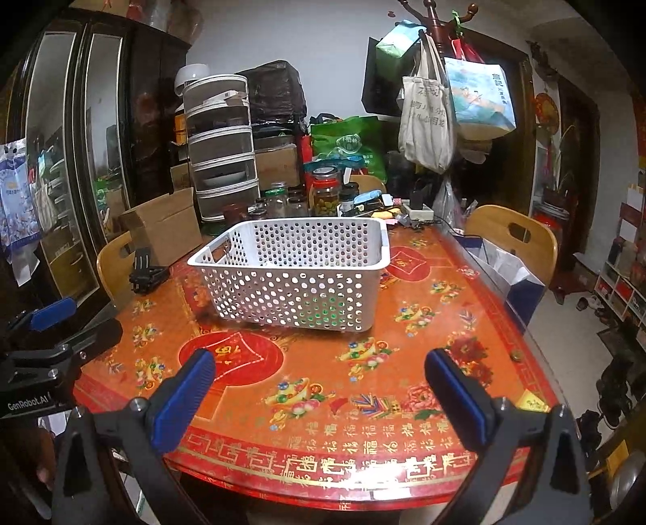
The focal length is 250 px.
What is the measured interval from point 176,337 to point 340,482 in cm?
35.3

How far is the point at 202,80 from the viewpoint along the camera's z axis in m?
0.550

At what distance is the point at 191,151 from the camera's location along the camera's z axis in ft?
2.303

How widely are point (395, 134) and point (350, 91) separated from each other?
16.86 inches

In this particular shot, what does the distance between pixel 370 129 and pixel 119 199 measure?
1705mm

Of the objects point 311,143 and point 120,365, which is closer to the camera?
point 120,365

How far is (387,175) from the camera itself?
1228 millimetres

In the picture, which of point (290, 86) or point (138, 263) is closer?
point (138, 263)

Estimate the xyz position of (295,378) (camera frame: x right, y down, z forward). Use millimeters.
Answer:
(-32, 132, 307)

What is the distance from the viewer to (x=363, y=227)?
1.525 ft

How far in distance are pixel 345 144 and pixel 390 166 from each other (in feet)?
0.905

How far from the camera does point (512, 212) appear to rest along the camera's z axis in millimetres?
612

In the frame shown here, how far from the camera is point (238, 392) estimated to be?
288 millimetres

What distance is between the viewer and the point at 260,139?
1.037m

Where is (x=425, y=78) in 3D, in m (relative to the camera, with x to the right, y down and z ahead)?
(0.411, -0.776, 0.666)

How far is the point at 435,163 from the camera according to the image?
82.3 cm

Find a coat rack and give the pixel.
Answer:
(438,31)
